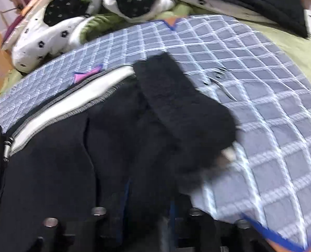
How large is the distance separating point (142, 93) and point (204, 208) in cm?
11.6

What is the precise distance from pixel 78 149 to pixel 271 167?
0.20 metres

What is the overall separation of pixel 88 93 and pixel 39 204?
15.3 cm

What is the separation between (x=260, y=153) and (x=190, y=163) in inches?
3.47

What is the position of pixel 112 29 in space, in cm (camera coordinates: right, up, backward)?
(-14.6, 34.5, -47.7)

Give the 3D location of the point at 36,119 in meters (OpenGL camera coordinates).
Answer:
(-0.199, 0.016, -0.215)

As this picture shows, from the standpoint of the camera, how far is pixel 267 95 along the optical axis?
180 millimetres

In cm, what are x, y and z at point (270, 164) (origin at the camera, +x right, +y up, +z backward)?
(11.3, -3.4, -12.4)

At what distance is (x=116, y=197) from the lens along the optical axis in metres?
0.09

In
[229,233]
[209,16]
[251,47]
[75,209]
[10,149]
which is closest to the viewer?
[229,233]

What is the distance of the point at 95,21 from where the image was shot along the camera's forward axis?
426mm

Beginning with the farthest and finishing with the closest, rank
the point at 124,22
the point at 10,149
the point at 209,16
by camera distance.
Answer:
the point at 124,22, the point at 209,16, the point at 10,149

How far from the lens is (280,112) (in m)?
0.16

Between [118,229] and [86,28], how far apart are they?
54.8 centimetres

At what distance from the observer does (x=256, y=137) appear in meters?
0.15

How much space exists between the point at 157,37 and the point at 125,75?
23.7 centimetres

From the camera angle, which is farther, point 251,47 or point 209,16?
point 209,16

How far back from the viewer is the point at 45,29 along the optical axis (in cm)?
38.1

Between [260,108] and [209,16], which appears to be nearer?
[260,108]

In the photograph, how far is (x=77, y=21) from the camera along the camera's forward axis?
40.9cm

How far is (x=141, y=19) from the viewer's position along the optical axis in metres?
0.46

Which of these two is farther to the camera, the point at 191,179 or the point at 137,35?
the point at 137,35

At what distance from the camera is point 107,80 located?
19.2cm
